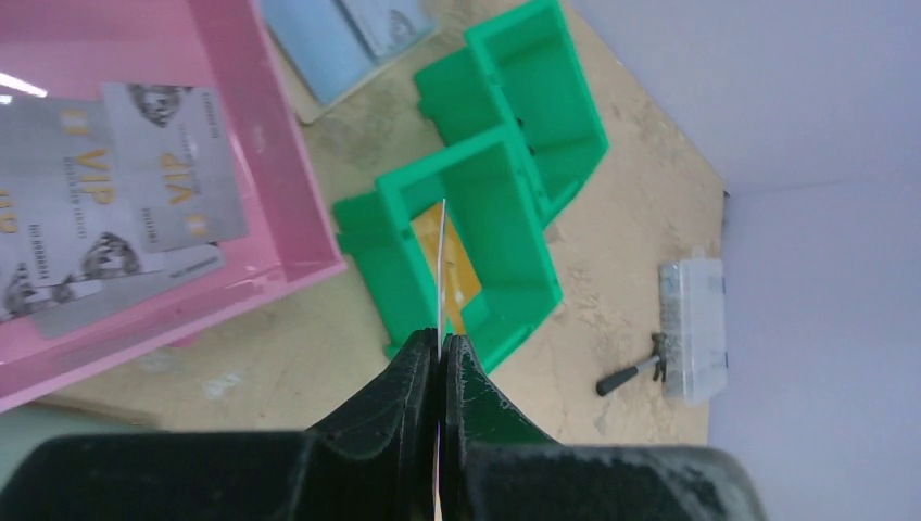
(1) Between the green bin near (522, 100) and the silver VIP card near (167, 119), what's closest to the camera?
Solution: The silver VIP card is the nearer one.
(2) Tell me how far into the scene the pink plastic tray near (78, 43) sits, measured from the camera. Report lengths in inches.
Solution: The depth is 9 in.
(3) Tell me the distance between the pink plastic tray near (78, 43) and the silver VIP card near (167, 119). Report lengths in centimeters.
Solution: The distance is about 5 cm.
